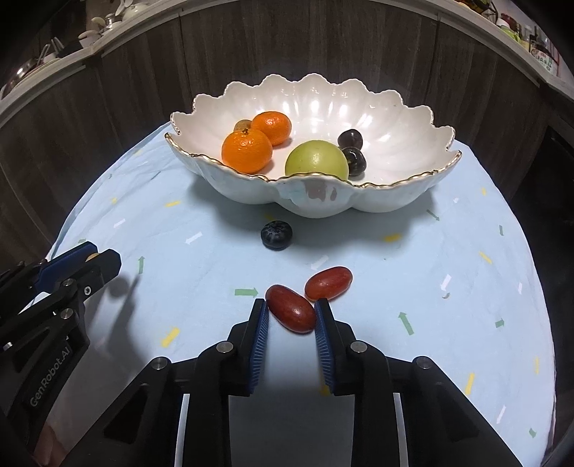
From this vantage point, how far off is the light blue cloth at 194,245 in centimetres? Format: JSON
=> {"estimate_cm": 15.6}
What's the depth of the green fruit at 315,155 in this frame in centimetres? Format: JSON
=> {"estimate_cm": 14.2}
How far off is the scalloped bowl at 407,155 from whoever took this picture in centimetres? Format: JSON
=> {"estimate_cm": 20.4}
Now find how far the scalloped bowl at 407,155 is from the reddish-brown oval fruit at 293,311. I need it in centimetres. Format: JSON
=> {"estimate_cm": 20.7}
